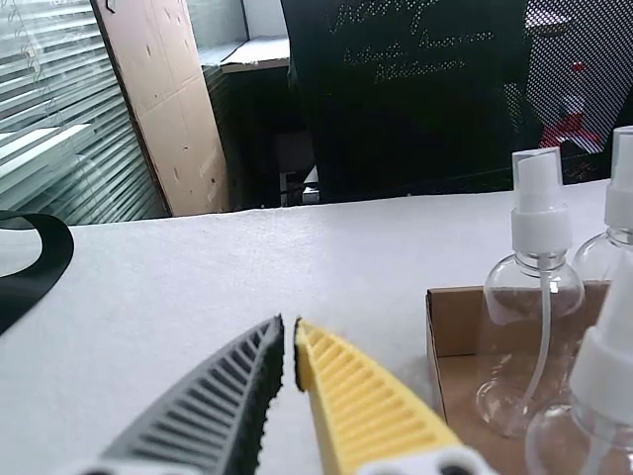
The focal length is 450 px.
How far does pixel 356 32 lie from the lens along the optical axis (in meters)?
0.545

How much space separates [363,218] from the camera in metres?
0.477

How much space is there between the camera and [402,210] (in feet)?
1.587

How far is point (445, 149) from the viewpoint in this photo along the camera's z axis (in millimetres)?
623

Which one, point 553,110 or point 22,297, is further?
point 553,110

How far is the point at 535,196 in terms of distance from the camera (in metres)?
0.174

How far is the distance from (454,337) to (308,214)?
0.244m

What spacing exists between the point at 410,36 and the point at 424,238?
0.263m

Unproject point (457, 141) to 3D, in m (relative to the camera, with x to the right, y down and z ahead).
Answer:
(0.203, -0.127, 0.614)

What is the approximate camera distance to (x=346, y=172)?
2.189 feet

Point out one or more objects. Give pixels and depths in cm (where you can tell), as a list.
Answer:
- brown board [163,99]
- black curved strip [56,251]: 47.5 cm

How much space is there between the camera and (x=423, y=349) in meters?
0.316

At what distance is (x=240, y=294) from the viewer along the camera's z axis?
0.392 metres

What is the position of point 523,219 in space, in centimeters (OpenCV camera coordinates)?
(8.5, -0.6, 17.8)

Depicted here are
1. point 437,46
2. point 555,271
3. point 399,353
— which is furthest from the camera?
point 437,46

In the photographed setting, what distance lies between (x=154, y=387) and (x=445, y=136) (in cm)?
48.3

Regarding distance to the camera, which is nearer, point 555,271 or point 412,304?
point 555,271

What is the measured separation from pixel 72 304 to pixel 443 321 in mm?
318
